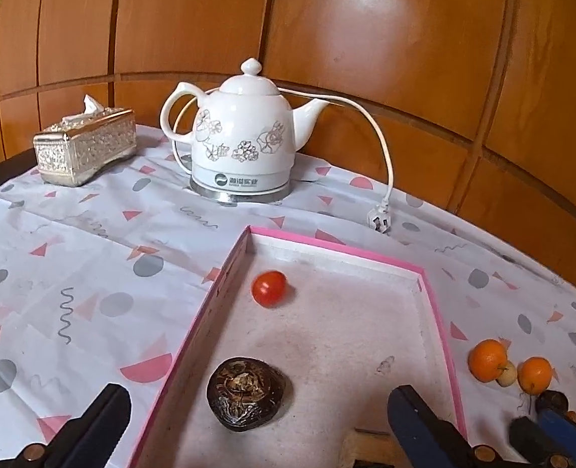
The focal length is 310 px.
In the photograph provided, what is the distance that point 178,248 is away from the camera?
0.996 ft

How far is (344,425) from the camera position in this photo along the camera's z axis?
0.557 feet

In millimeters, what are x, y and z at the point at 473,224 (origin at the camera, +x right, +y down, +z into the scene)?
(338, -32, 492)

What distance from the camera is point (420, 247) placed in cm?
38.3

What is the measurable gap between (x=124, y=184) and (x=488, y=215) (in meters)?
0.612

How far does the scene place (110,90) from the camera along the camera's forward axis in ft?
1.990

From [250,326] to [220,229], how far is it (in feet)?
0.455

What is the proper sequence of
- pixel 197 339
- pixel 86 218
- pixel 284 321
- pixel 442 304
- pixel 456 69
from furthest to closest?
1. pixel 456 69
2. pixel 86 218
3. pixel 442 304
4. pixel 284 321
5. pixel 197 339

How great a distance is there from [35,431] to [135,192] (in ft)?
1.148

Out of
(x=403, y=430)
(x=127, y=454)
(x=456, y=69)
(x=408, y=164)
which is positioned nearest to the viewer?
(x=403, y=430)

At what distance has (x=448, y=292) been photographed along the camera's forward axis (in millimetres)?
327

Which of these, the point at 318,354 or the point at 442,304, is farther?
the point at 442,304

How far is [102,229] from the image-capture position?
12.59 inches

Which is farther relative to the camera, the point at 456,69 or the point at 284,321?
the point at 456,69

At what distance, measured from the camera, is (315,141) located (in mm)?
533

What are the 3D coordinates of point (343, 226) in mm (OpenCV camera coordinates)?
(66, -9, 367)

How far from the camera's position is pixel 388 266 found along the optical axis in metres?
0.303

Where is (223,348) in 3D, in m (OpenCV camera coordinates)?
(-0.046, 0.081, 0.207)

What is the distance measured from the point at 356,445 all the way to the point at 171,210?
328 millimetres

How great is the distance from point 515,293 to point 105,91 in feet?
2.966

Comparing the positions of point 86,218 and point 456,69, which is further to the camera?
point 456,69

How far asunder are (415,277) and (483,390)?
13.4 cm

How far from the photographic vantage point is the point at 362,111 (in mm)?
421
